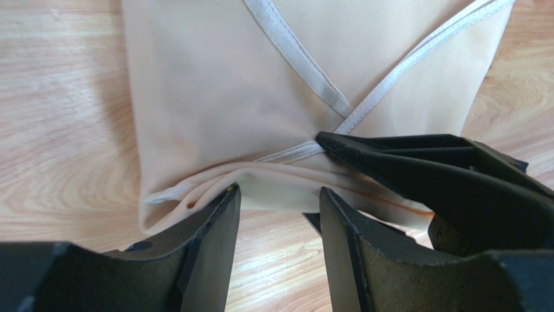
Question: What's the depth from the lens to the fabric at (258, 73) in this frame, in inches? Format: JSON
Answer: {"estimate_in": 5.8}

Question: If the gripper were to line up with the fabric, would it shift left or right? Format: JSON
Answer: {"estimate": "left"}

